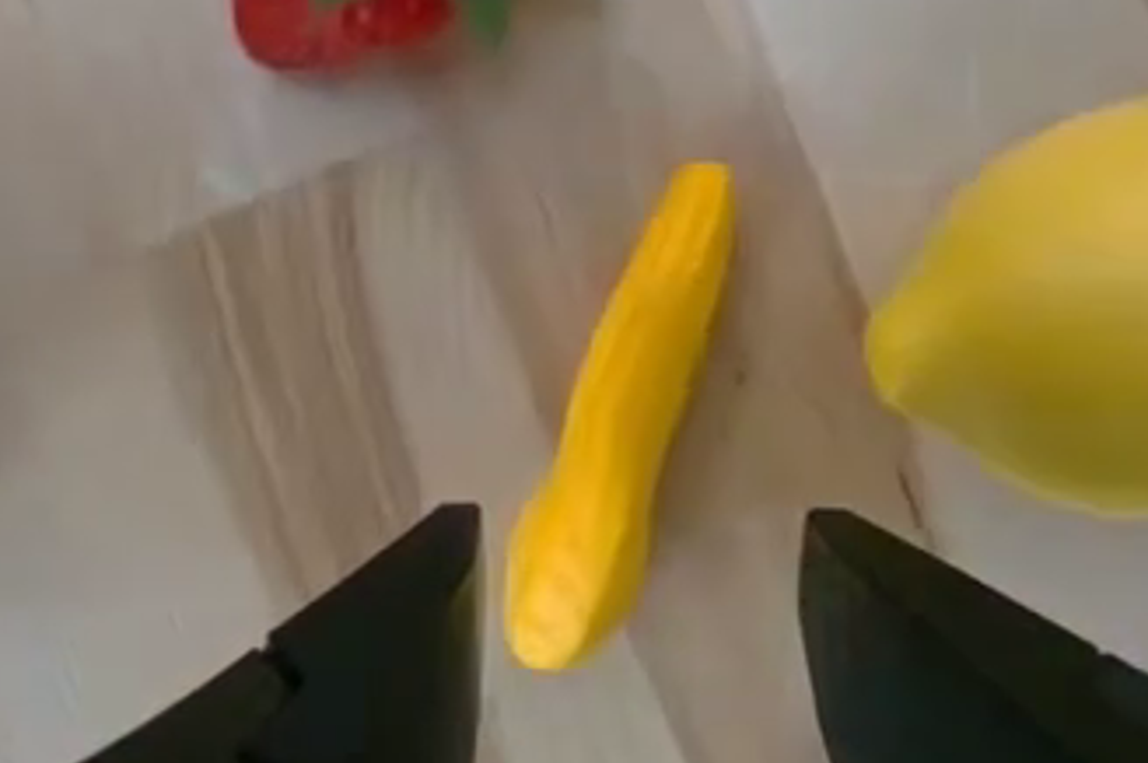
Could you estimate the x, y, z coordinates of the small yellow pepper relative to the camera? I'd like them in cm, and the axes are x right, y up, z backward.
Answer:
(1.0, -1.1, -13.7)
